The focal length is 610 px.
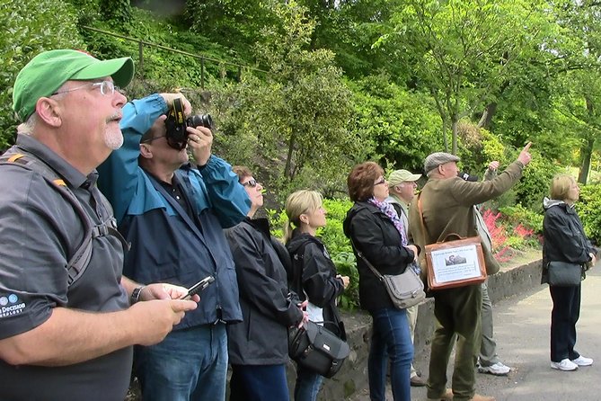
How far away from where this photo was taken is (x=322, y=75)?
27.5 feet

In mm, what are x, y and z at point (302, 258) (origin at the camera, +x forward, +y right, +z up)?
(4223, 12, -400)

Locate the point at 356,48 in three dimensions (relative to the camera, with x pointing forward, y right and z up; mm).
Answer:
(18422, 1679, 4590)

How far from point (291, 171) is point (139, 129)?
22.4 feet

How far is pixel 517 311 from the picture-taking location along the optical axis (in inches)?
369

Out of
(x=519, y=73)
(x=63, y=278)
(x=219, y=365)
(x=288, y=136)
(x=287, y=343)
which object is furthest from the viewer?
(x=519, y=73)

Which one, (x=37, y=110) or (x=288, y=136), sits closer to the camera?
(x=37, y=110)

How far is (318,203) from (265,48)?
490cm

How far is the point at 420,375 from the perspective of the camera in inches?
245

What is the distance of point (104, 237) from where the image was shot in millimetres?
2043

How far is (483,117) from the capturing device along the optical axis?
20.2 metres

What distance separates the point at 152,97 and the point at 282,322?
5.05 ft

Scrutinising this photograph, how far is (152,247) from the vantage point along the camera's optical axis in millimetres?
2867

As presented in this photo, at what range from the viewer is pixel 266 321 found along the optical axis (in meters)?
3.61

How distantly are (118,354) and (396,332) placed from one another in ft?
10.3

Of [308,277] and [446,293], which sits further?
[446,293]

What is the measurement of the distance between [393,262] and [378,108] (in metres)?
10.2

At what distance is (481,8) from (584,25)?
1062 cm

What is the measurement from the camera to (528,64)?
1795 centimetres

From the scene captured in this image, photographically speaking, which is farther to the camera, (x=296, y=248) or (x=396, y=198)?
(x=396, y=198)

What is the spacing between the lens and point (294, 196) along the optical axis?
4449 mm

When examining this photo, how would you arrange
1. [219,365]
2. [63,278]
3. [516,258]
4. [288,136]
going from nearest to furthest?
[63,278] < [219,365] < [288,136] < [516,258]

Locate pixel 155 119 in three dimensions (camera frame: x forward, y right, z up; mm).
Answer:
(2857, -676, 380)
